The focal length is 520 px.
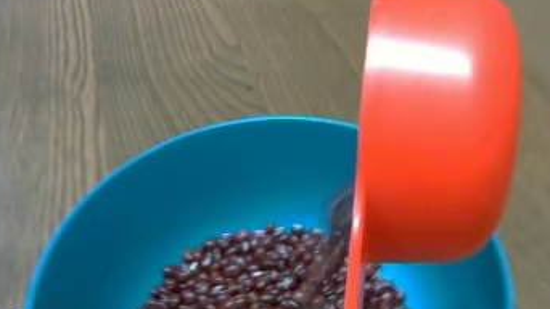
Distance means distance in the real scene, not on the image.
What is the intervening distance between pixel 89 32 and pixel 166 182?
320mm

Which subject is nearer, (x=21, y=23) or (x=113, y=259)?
(x=113, y=259)

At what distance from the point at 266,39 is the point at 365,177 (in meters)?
0.43

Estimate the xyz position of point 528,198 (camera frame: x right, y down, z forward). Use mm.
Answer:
(179, 31, 345)

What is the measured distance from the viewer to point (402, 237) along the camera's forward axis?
0.316 feet

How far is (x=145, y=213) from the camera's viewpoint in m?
0.24

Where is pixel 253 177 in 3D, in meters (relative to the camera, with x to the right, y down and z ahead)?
(-0.010, 0.012, 0.265)

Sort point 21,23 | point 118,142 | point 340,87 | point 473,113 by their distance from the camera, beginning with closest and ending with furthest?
point 473,113
point 118,142
point 340,87
point 21,23

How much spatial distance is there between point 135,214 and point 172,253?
31 millimetres

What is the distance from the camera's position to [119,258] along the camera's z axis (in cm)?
23.4

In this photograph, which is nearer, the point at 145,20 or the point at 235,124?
the point at 235,124

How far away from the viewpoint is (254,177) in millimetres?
265

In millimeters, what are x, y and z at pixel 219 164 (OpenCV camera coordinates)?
(-25, 5, 256)

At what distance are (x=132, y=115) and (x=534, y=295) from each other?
31.6cm

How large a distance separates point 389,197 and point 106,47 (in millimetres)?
450

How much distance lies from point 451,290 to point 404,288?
1.15 inches

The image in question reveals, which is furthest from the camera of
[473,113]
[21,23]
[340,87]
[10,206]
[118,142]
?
[21,23]

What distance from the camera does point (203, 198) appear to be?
261mm

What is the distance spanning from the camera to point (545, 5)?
17.22 inches

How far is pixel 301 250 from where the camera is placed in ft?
0.84

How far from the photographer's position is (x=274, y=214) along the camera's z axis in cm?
27.4

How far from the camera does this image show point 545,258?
0.31m
